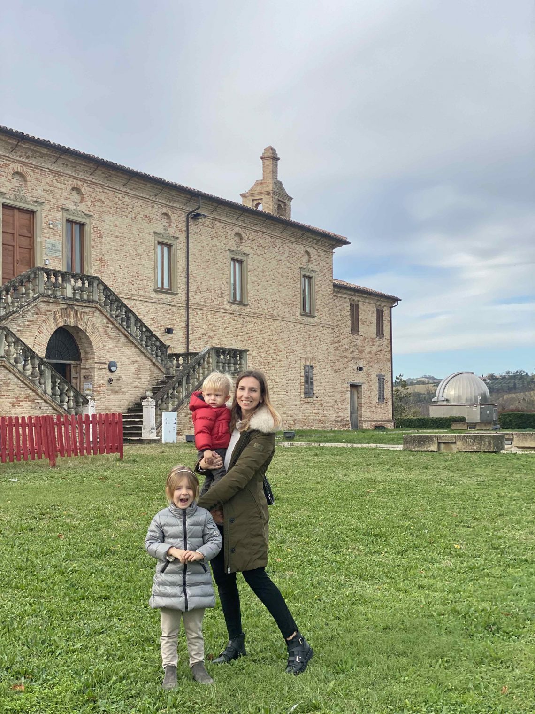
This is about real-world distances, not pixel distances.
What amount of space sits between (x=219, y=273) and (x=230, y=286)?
945 mm

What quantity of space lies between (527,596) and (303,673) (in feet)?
7.57

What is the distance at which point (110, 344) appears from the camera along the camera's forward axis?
936 inches

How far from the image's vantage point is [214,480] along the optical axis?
4.56m

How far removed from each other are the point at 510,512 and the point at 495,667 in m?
5.55

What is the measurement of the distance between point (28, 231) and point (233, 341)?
10.5m

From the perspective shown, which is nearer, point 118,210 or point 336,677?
point 336,677

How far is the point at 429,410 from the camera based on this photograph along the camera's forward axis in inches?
1757

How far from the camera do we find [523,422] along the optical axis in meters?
39.7

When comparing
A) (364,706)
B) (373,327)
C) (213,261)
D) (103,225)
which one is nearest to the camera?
(364,706)

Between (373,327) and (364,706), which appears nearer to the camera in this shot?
(364,706)

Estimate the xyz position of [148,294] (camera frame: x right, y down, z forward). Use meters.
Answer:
(-4.54, -2.37, 26.75)

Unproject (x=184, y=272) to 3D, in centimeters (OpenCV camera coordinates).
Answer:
(-337, -342, 2833)

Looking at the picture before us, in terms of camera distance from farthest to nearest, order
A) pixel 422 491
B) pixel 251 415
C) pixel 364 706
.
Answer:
pixel 422 491, pixel 251 415, pixel 364 706

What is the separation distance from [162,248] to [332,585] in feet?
75.4

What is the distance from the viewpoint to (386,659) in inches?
173

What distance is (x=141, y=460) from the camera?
16.4 metres

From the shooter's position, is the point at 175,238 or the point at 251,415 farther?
the point at 175,238

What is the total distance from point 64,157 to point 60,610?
20.9 metres

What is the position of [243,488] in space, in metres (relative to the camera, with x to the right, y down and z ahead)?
(-0.15, 0.82, 4.40)

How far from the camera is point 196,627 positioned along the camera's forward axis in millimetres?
4168

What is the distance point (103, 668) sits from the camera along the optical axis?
431cm

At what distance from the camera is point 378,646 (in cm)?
460
